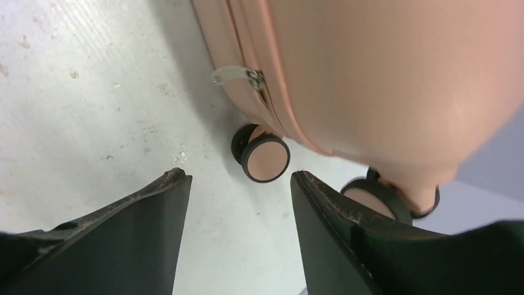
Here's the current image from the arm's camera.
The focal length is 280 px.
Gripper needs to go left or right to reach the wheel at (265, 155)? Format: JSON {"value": "right"}
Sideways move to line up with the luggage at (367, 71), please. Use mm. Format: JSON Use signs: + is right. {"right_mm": 61}
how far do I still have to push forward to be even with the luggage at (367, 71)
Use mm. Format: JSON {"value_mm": 27}
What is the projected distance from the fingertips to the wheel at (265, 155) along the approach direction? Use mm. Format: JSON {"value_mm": 93}
